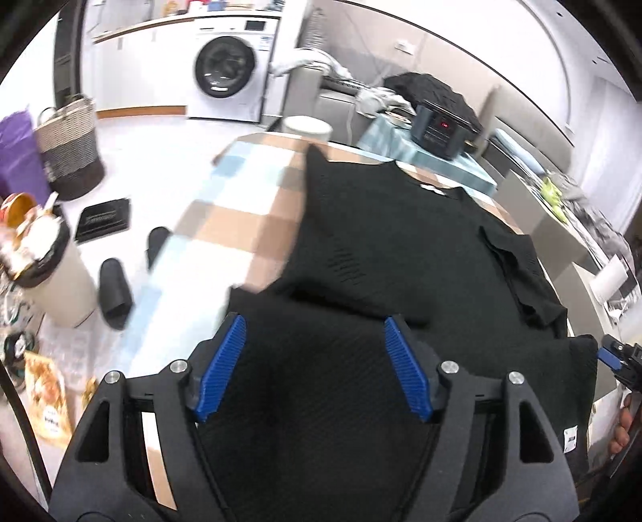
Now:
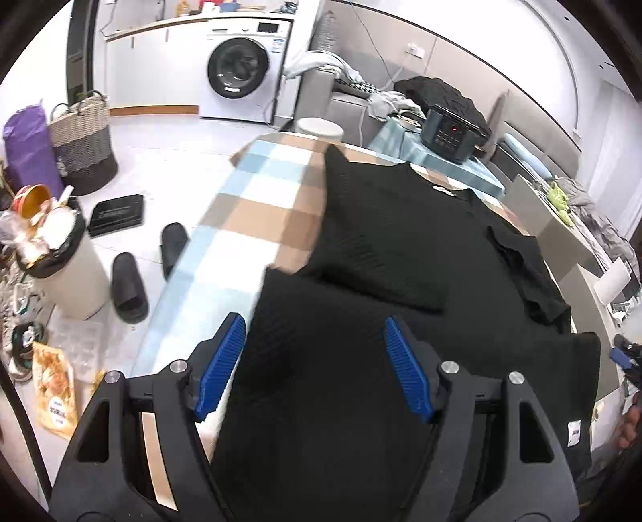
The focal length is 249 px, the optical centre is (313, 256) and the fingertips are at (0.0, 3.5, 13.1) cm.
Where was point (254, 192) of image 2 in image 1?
[229, 198]
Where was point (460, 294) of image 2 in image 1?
[448, 304]
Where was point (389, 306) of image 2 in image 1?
[371, 321]
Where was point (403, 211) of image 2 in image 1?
[387, 214]
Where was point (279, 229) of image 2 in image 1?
[253, 238]
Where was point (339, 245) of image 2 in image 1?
[316, 255]
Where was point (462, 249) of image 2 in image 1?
[452, 254]
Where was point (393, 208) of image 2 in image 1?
[376, 211]
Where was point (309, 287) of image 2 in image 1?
[281, 305]
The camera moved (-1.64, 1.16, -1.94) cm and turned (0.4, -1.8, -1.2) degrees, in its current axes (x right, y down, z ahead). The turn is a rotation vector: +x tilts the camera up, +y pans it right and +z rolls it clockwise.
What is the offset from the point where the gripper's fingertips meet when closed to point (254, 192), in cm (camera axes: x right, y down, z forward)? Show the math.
In image 1: (229, 198)
Lens distortion: too large to triangulate
Depth ≈ 33.8 cm
Right of the camera ≈ -8.3 cm
Down from the camera ≈ -9.1 cm
From the fingertips = (right, down, depth) − fingertips = (-8.3, -9.1, 33.8) − (0.0, 3.5, 13.1) = (-8.3, -12.6, 20.7) cm
Between the fingers? no
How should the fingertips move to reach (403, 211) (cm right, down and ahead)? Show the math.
In image 1: (387, 214)
Lens distortion: small
Without the rotation = (387, 214) rotated by (-0.4, 1.8, 1.2) degrees = (396, 217)
Disparity in x = 396 − 403 = -7 px, too small to triangulate
Depth ≈ 32.0 cm
Right of the camera ≈ 12.2 cm
Down from the camera ≈ -6.2 cm
From the fingertips = (right, down, depth) − fingertips = (12.2, -6.2, 32.0) − (0.0, 3.5, 13.1) = (12.2, -9.7, 18.9) cm
Between the fingers? no
